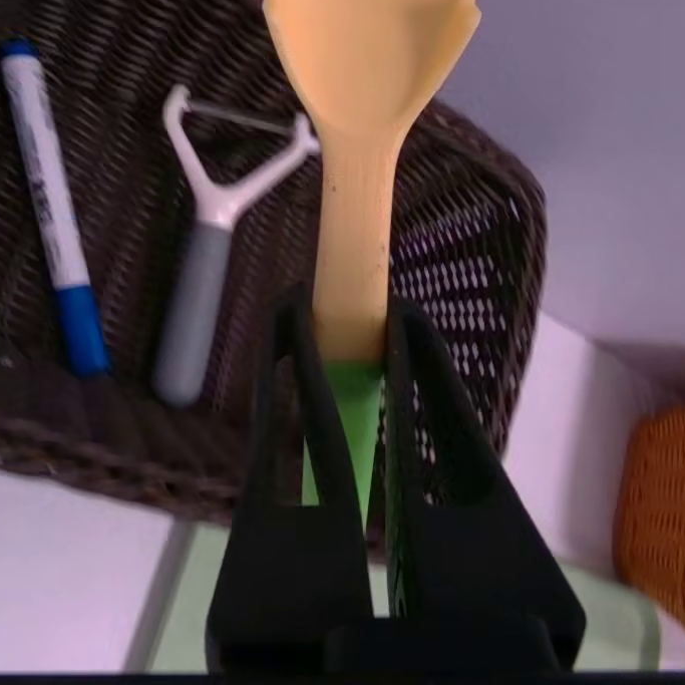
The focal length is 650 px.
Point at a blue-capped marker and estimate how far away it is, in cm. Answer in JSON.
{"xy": [52, 195], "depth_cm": 28.6}
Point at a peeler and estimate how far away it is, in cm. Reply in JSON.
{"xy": [200, 273], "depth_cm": 30.0}
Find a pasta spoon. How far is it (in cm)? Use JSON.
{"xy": [357, 195], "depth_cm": 11.5}
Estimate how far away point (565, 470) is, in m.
0.467
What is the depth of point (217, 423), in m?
0.317
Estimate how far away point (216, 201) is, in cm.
29.4
